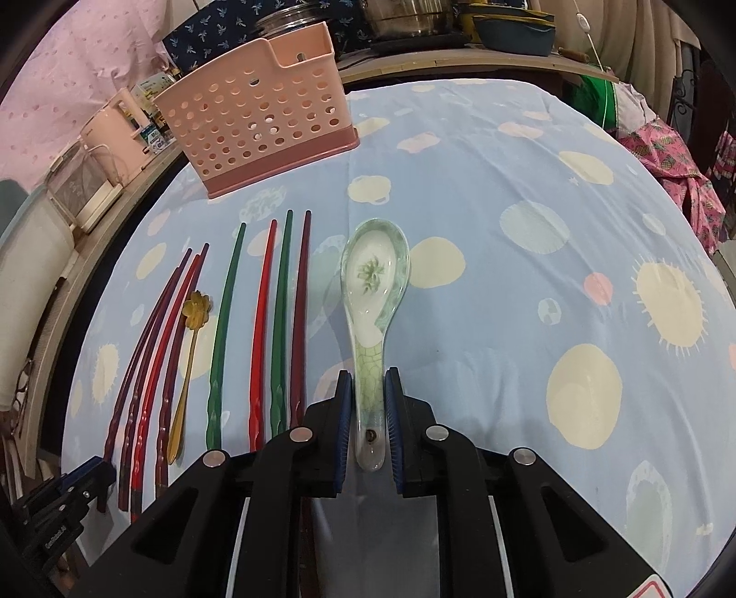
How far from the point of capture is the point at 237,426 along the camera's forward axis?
128 mm

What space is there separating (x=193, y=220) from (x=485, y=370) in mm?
313

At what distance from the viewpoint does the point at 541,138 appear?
0.202 meters

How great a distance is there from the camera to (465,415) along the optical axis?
10.7 centimetres

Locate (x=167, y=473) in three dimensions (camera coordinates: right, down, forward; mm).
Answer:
(-123, 100, 118)

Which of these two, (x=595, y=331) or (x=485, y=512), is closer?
(x=485, y=512)

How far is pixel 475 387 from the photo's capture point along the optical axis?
0.112 meters

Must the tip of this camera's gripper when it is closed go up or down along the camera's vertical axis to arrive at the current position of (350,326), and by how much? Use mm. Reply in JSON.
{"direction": "up", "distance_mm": 28}

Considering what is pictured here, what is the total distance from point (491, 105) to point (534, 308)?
0.980 ft

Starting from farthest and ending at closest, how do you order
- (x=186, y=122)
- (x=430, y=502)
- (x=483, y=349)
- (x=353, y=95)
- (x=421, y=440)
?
(x=353, y=95), (x=186, y=122), (x=483, y=349), (x=430, y=502), (x=421, y=440)

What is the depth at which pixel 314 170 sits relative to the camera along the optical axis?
24.2cm

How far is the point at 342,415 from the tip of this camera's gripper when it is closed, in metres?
0.043

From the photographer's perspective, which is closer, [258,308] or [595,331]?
[595,331]

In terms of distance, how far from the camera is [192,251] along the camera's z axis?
0.228m

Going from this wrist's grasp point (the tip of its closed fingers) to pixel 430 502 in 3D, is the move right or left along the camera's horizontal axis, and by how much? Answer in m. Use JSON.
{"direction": "right", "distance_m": 0.023}

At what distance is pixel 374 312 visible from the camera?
0.451 feet

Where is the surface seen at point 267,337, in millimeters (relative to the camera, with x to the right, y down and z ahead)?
(-58, 16, 153)

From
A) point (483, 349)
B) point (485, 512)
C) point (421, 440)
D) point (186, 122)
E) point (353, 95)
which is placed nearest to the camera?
point (485, 512)

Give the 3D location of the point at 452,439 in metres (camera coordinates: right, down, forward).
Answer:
(0.022, 0.035, 0.069)

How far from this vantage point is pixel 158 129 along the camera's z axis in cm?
57.5

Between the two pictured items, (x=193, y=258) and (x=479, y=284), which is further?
(x=193, y=258)

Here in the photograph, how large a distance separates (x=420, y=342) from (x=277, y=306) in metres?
0.084

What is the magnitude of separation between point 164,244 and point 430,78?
1.936ft

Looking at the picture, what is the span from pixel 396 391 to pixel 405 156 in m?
0.202

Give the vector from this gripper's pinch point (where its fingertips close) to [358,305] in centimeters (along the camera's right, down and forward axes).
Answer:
(-0.7, -3.8, 1.1)

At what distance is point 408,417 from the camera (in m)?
0.080

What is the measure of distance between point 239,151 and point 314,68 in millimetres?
113
